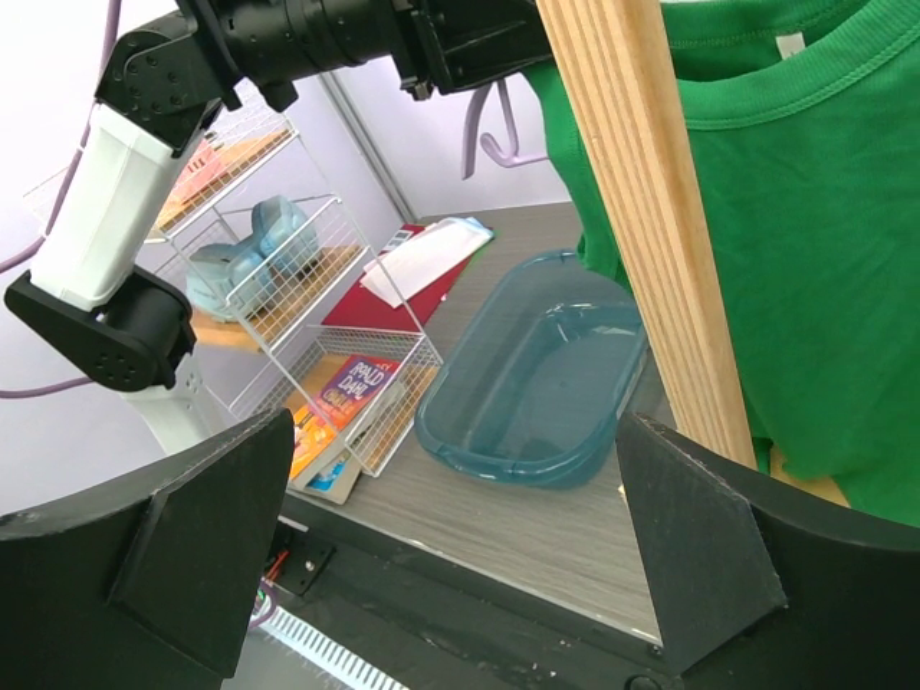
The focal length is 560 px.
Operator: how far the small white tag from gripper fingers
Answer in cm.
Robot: 24.4 cm
